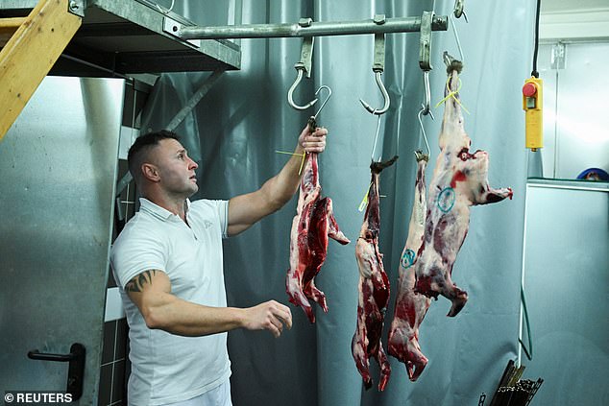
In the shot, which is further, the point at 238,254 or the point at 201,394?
the point at 238,254

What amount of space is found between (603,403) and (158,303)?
1818 millimetres

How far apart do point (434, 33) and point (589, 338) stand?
136 cm

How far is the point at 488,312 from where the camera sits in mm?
2457

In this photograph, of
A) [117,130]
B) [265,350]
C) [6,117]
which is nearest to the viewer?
[6,117]

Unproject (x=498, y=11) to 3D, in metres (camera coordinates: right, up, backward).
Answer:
(0.72, 0.72, -2.47)

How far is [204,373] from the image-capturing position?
2.40 metres

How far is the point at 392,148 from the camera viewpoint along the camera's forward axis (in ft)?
8.68

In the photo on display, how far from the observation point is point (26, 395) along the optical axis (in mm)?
2371

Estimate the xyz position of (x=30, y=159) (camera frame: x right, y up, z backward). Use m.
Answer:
(-1.00, 0.16, -2.41)

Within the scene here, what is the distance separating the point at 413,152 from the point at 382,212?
0.27 m

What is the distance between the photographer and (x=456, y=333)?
2.48 meters

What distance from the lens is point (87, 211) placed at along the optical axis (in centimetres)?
235

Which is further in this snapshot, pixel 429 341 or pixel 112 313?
pixel 112 313

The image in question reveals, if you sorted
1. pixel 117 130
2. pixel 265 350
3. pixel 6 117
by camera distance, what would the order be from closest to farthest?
1. pixel 6 117
2. pixel 117 130
3. pixel 265 350

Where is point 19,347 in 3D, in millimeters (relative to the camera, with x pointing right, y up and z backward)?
(-1024, -521, -2387)

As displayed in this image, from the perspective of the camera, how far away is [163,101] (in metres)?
3.03

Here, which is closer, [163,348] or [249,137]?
[163,348]

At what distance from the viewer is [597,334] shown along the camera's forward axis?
266 centimetres

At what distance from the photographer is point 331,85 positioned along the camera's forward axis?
2658mm

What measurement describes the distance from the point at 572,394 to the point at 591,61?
1.85 m

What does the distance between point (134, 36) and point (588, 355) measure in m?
2.18

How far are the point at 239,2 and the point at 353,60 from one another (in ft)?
2.15
